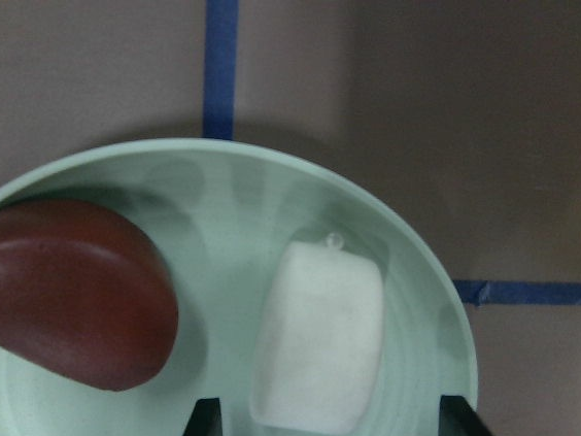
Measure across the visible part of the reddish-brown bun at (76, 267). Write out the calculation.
Physical size: about 4.7 cm
Edge pixels: (34, 363), (103, 207)
Apparent size = sqrt((103 - 34)^2 + (363 - 207)^2) = 171 px
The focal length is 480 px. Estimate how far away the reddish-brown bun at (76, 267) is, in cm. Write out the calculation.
Distance from the camera = focal length * physical size / apparent size = 480 * 4.7 / 171 = 13.2 cm
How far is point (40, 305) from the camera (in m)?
0.126
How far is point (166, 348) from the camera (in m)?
0.143
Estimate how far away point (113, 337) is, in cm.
13.4
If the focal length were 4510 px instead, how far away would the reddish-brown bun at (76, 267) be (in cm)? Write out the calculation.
Distance from the camera = focal length * physical size / apparent size = 4510 * 4.7 / 171 = 124.0 cm
